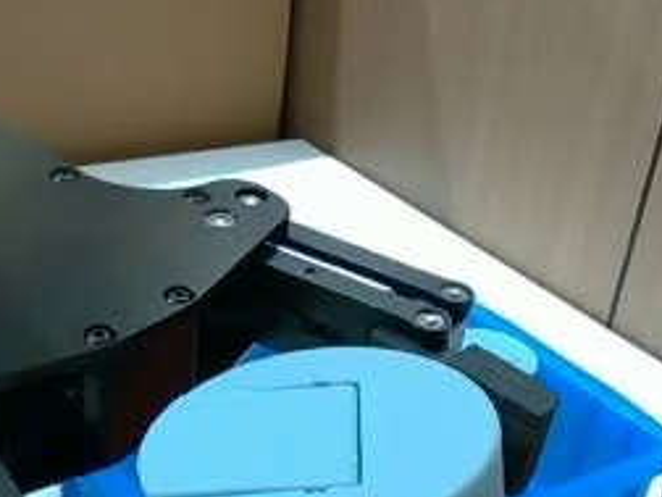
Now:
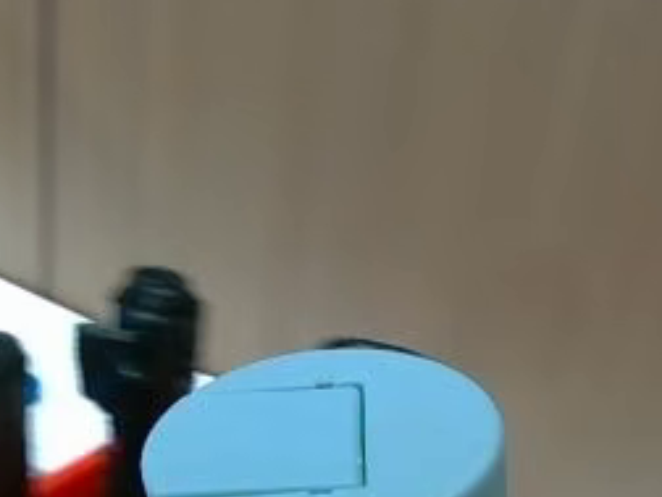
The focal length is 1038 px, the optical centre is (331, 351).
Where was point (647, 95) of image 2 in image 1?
out of view
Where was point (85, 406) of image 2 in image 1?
out of view
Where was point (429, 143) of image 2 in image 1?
out of view
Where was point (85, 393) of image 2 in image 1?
out of view
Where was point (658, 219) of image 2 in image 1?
out of view
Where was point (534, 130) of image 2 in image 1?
out of view
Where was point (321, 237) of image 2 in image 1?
out of view
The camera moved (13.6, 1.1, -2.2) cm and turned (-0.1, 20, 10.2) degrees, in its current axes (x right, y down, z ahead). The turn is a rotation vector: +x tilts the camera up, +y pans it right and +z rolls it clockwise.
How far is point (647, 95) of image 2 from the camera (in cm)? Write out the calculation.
Match in image 1: out of view, so can't triangulate
Depth ≈ 47.1 cm
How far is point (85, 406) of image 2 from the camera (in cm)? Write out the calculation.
Match in image 1: out of view, so can't triangulate
Depth ≈ 62.7 cm
